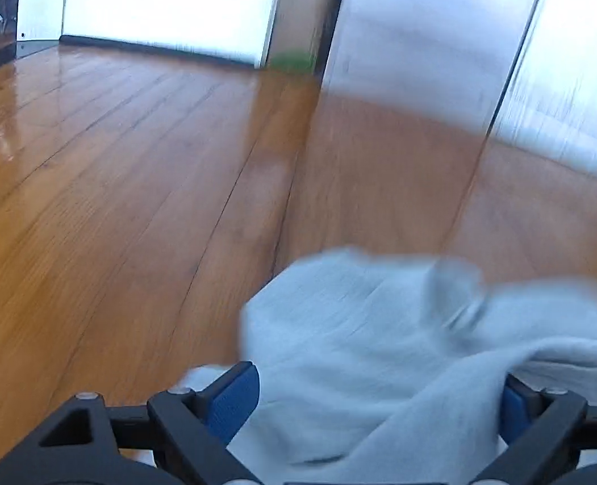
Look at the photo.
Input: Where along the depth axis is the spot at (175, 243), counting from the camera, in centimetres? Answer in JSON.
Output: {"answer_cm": 40.5}
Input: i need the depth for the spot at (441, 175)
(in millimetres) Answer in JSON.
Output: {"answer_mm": 668}
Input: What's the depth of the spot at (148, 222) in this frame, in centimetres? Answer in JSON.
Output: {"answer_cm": 42.5}
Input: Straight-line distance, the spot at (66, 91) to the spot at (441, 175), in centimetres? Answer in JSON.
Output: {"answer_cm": 76.0}
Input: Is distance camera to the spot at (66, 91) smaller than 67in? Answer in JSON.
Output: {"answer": true}
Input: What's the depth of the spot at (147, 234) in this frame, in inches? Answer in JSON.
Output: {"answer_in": 16.1}
